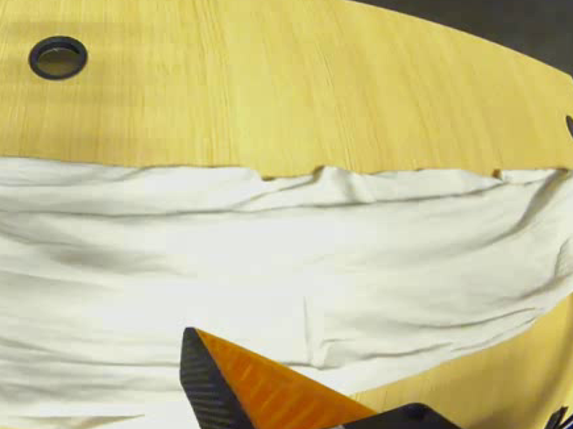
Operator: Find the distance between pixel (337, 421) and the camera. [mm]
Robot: 100 mm
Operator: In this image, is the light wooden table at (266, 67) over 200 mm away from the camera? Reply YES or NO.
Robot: YES
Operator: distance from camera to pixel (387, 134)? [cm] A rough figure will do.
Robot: 43 cm
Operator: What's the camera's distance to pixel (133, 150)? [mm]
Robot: 309 mm
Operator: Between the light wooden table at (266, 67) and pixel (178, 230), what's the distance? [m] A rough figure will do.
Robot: 0.21 m
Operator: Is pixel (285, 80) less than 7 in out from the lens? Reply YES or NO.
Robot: NO
